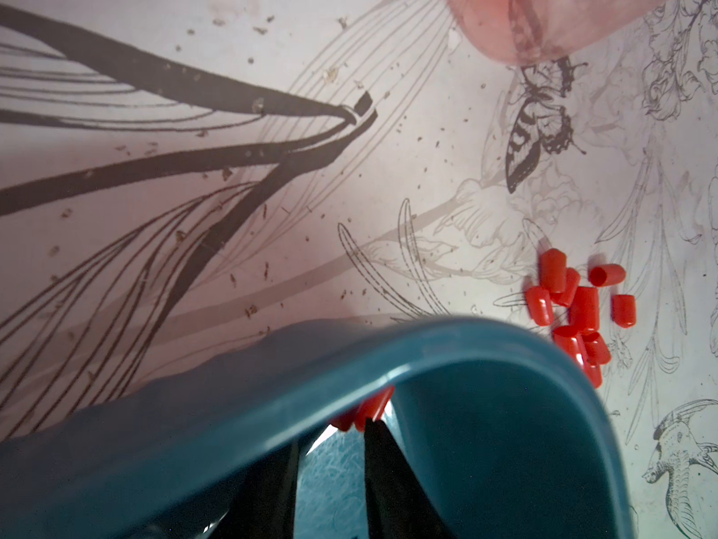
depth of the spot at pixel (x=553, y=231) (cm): 17
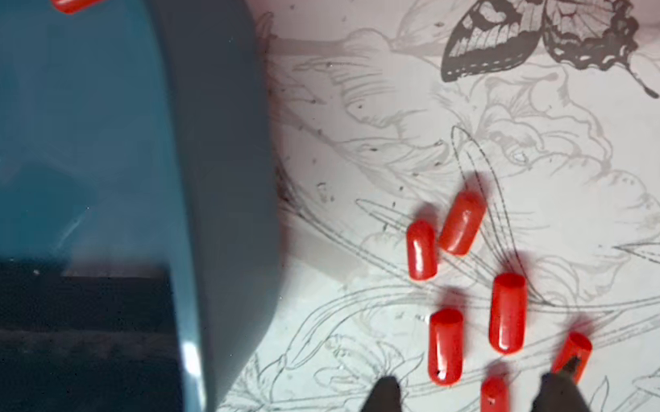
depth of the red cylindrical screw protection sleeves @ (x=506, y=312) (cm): 17
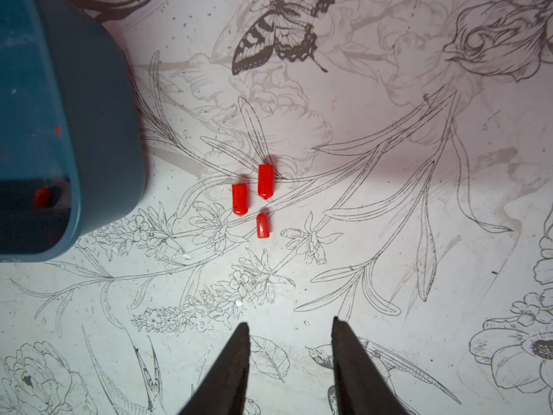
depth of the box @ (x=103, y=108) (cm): 15
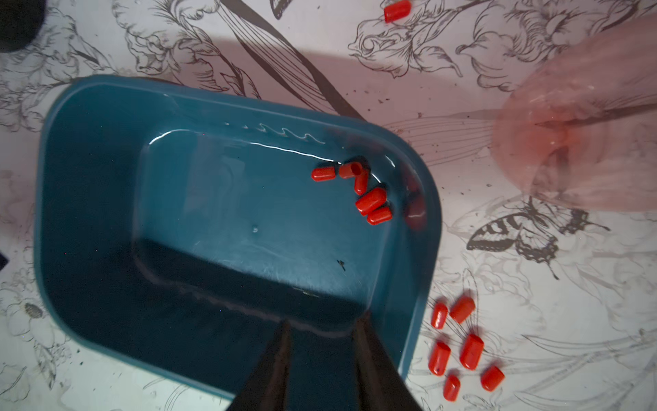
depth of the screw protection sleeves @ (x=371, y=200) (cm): 17
